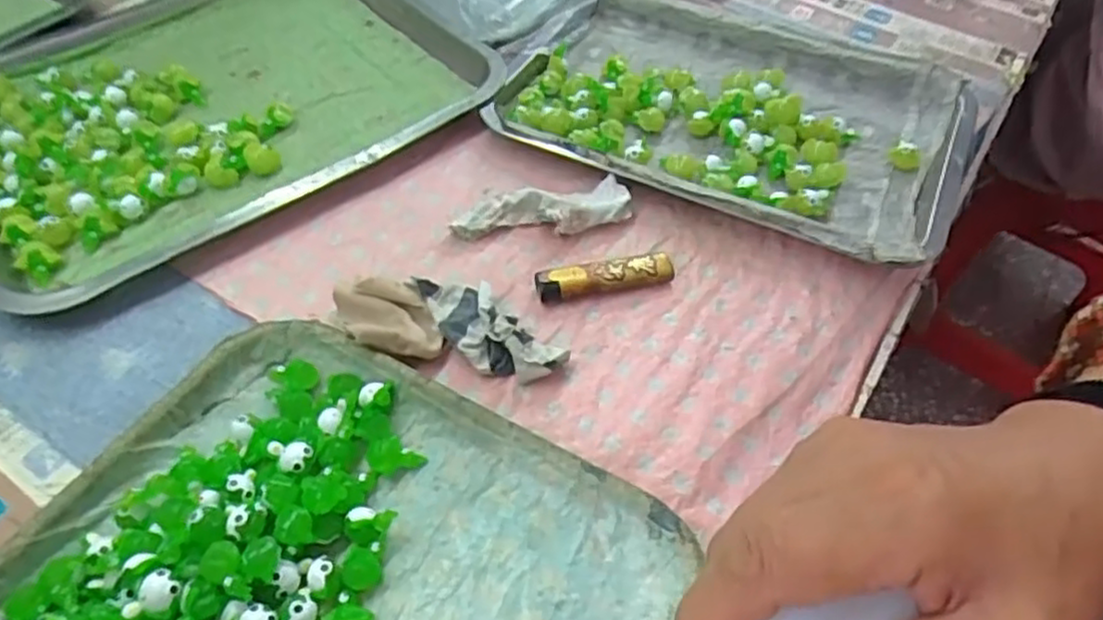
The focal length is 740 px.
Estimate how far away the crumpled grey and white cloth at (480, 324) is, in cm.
39.7
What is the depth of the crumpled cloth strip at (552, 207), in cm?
45.5
